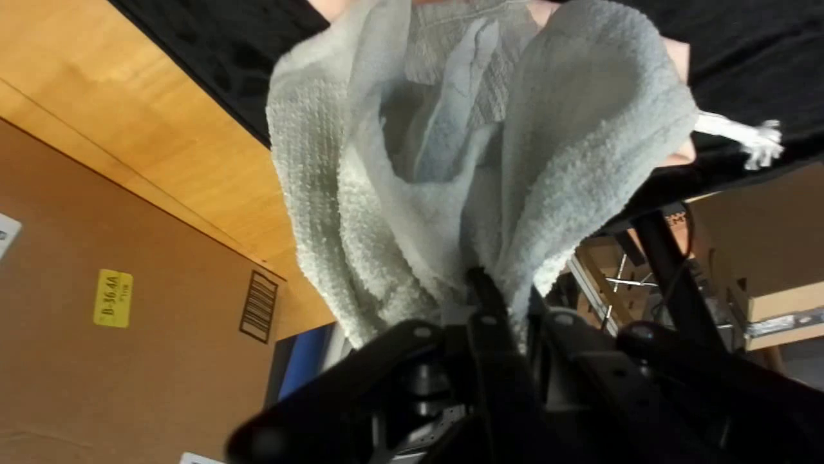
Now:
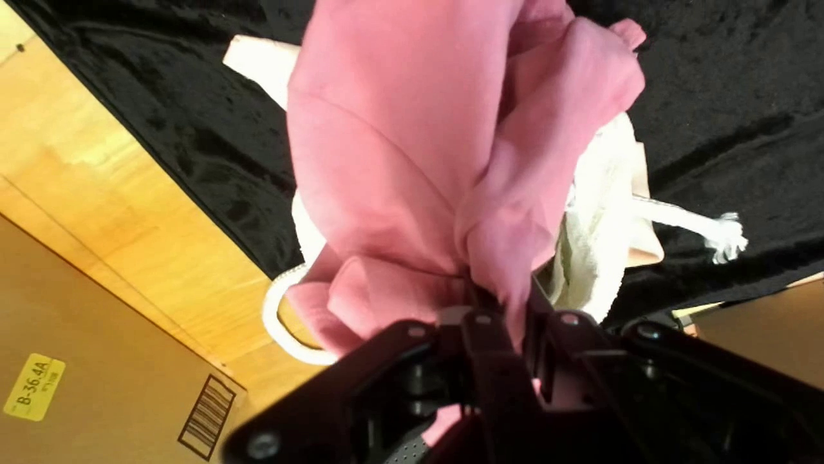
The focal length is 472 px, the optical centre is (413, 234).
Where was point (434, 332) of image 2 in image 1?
on the gripper
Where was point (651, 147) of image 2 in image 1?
[696, 47]
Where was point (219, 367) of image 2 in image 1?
[260, 263]
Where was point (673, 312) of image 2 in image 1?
[686, 200]
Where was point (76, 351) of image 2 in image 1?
[138, 263]
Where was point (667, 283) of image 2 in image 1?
[686, 176]
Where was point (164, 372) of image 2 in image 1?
[216, 274]
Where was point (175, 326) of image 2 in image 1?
[217, 231]
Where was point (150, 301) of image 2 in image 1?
[191, 210]
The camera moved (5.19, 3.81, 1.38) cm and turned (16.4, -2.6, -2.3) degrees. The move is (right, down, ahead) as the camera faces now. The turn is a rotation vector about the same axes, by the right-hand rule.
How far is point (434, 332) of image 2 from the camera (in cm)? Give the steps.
Match in image 1: it moves with the camera, so can't triangulate
Estimated depth ≈ 12.4 cm
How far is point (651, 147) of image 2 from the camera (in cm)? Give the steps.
Match in image 1: (696, 47)
Lens distortion: small
With the camera's turn undone = (696, 47) rotated by (-16.4, 2.6, 2.3) degrees = (711, 199)
Parallax in x = 711 - 651 = 60 px
Pixels from centre = 711 - 413 = 298 px
Depth = (focal length · move right - pixels from centre · move ahead) / parallax = (472 · 5.19 - 298 · 1.38) / 60 = (2449.68 - 411.24) / 60 = 2038.44 / 60 = 34.0 cm
